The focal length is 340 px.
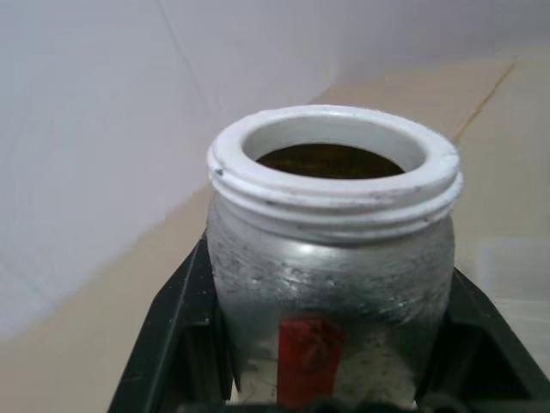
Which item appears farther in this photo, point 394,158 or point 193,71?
point 193,71

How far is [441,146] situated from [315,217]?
29mm

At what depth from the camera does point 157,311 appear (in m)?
0.061

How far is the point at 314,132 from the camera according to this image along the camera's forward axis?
0.070 metres

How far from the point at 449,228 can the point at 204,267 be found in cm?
4.7

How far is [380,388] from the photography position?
2.43 inches

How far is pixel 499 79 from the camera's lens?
1.863 ft

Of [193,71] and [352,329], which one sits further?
[193,71]

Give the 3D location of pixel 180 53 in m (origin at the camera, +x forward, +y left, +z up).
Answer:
(0.564, 0.158, 0.258)

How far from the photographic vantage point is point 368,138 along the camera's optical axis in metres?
0.068

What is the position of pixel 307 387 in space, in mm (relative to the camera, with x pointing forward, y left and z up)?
(61, -6, -33)

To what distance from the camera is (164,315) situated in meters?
0.060

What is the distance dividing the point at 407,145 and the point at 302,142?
2.1 centimetres

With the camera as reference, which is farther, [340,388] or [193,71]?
[193,71]

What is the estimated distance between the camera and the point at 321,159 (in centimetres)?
7.2

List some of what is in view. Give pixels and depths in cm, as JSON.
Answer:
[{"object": "jar", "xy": [331, 267], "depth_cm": 5.2}]

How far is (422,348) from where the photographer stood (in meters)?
0.061
